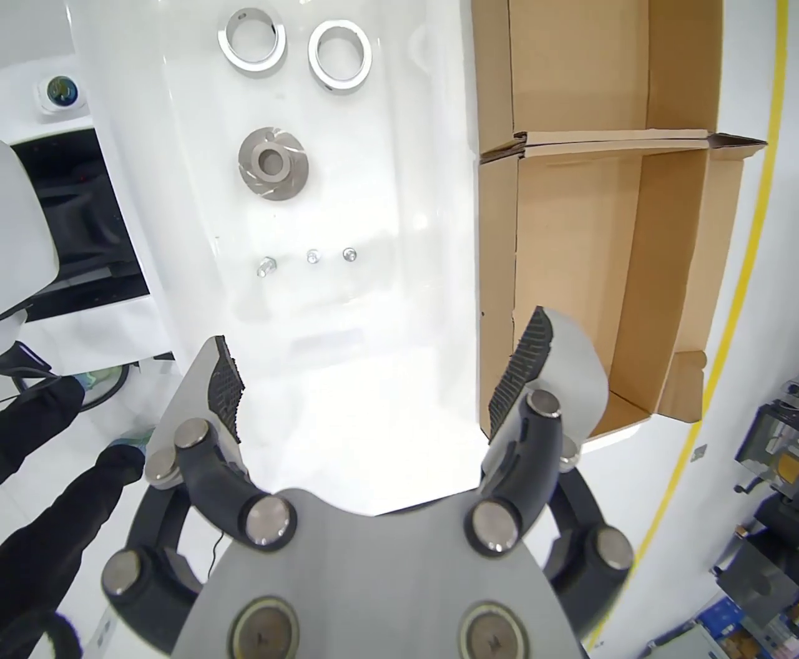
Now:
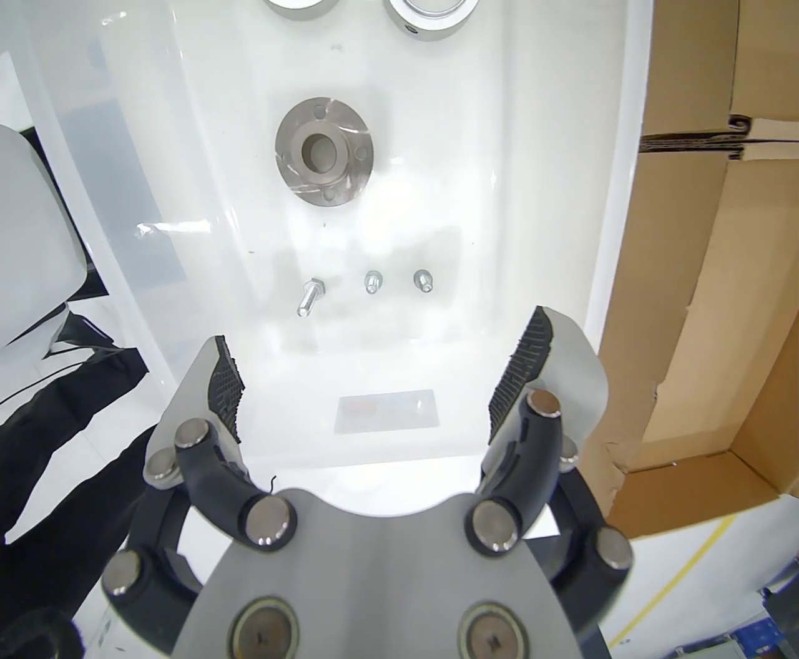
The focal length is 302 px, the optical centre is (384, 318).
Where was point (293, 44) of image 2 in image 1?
[251, 94]
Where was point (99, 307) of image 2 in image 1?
[40, 331]
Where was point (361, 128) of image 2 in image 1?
[299, 149]
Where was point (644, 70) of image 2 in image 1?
[477, 113]
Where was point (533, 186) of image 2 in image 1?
[418, 188]
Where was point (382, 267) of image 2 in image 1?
[319, 246]
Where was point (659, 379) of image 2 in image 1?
[512, 306]
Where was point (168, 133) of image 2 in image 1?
[156, 148]
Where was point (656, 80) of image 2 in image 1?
[483, 118]
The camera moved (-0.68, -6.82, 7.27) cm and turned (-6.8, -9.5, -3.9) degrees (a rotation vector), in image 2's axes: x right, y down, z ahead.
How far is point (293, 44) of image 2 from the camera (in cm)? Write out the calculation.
Match in image 1: (251, 94)
Lens distortion: too large to triangulate
Estimated depth ≈ 15.2 cm
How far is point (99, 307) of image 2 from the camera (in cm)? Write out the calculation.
Match in image 1: (40, 331)
Lens distortion: too large to triangulate
Estimated depth ≈ 57.4 cm
